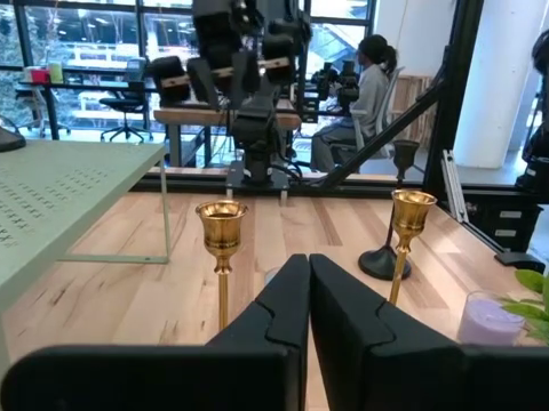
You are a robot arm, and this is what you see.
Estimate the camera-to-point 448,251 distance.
Close to 55.4 centimeters.

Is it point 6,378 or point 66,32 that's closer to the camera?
Point 6,378 is in front.

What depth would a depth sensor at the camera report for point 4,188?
27.1 centimeters or so.

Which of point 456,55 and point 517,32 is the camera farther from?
That's point 517,32.

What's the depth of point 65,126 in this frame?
Roughly 342.7 centimeters from the viewpoint.

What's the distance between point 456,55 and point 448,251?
Looks like 37.1 centimeters.

